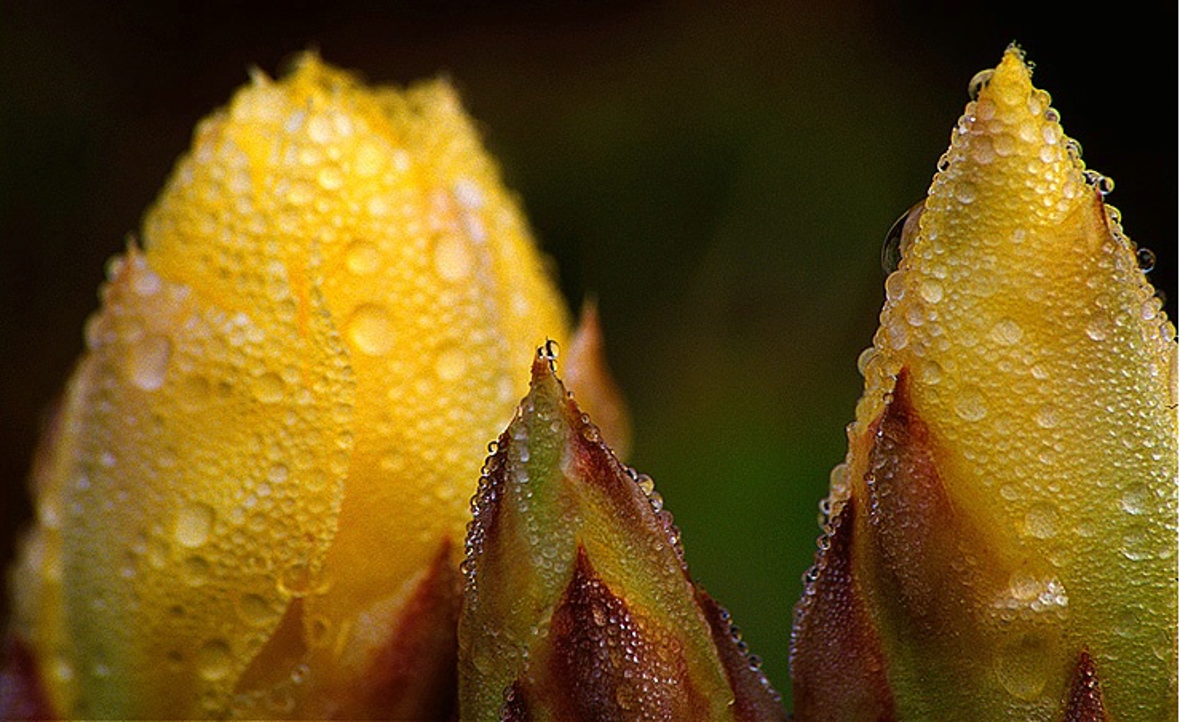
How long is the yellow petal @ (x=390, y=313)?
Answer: About 1.0 inches.
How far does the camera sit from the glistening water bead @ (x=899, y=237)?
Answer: About 3.3 inches.
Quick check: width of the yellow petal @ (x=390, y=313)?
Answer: About 0.7 inches.
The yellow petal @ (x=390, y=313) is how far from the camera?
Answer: About 3.6 inches.
